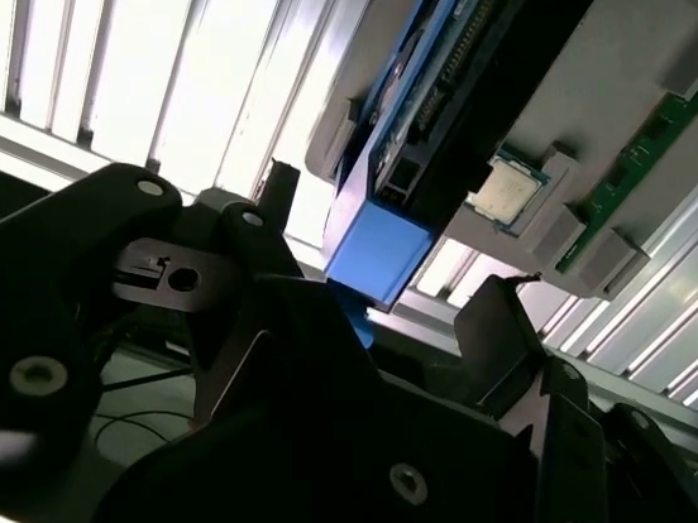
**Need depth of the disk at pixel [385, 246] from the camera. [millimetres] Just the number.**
138

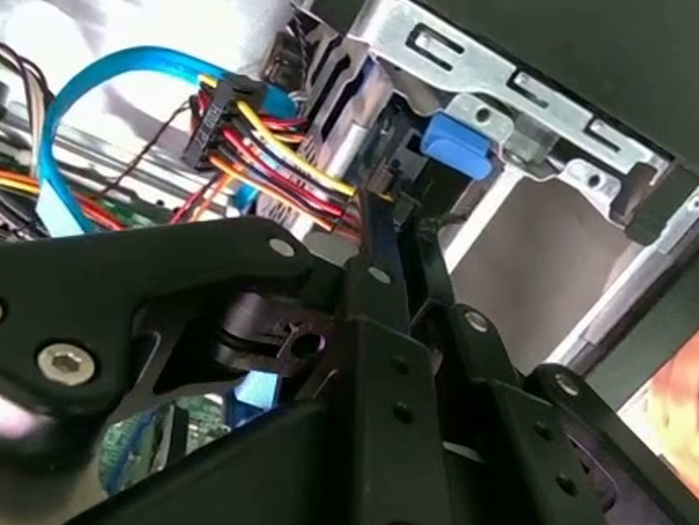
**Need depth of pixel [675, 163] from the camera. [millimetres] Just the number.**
152

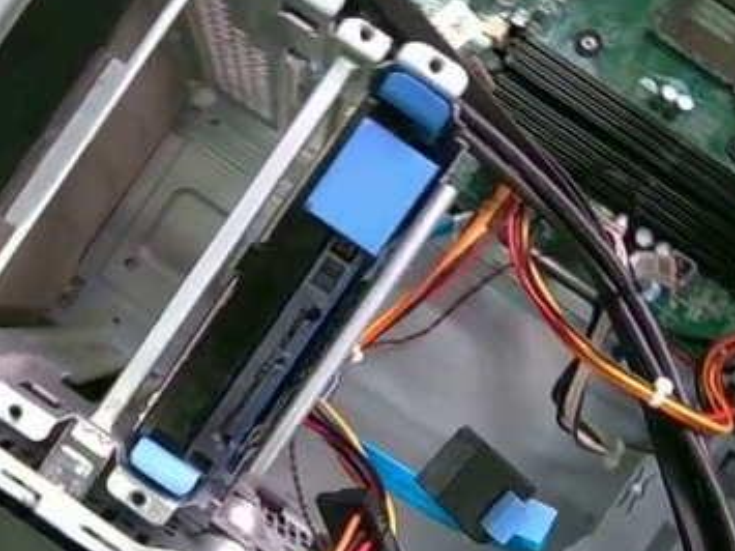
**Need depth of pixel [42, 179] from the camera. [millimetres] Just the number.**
179

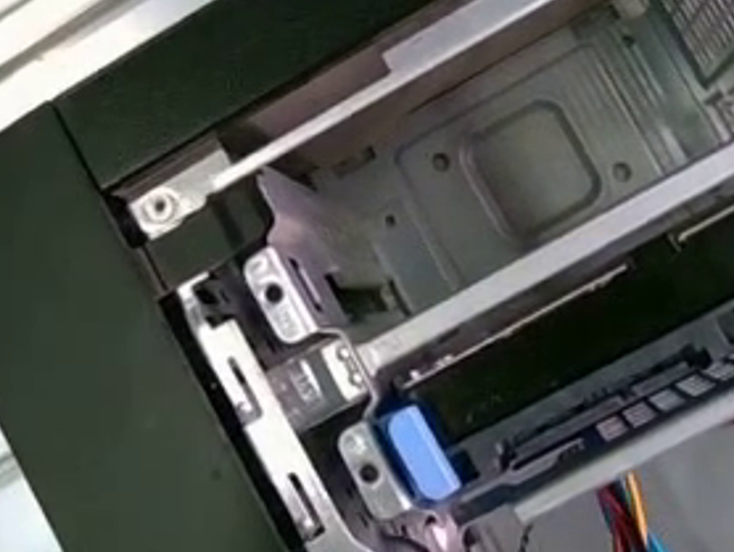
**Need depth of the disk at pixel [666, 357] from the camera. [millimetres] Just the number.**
182

